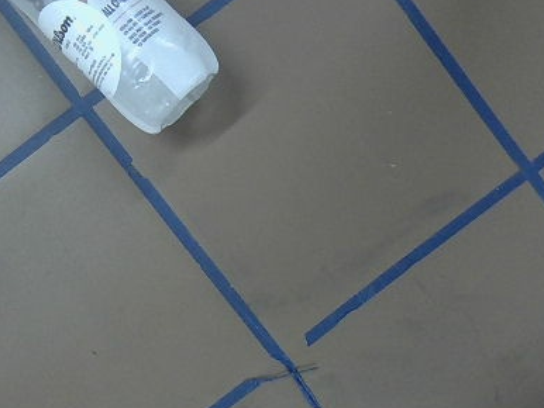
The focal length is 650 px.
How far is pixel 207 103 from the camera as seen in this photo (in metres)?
0.496

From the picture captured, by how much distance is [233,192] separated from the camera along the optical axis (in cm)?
49.7

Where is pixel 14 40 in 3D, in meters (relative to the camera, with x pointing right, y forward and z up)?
(-0.190, 0.482, 0.121)

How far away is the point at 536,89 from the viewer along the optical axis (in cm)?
52.4

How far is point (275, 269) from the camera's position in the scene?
0.499 metres

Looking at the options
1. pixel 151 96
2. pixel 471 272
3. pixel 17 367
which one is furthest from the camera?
pixel 471 272

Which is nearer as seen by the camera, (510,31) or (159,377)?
(159,377)

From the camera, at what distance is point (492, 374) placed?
1.696 feet

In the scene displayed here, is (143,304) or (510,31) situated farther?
(510,31)

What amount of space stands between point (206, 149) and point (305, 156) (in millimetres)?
75

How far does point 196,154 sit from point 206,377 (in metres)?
0.171

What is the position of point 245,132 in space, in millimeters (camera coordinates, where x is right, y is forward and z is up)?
(-20, 499, 53)

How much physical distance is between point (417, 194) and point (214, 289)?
0.171m

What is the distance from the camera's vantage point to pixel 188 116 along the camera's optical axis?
49.4 cm

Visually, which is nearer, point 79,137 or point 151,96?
point 151,96

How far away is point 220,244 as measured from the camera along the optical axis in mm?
495

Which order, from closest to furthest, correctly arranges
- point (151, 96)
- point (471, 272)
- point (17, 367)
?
point (151, 96), point (17, 367), point (471, 272)

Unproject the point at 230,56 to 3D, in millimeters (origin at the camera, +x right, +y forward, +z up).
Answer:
(-31, 499, 109)

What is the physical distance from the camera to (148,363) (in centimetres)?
48.7

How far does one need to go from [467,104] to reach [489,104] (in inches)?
0.69

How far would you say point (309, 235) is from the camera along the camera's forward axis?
0.503m

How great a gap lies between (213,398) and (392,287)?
163 millimetres

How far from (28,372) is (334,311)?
0.238 meters
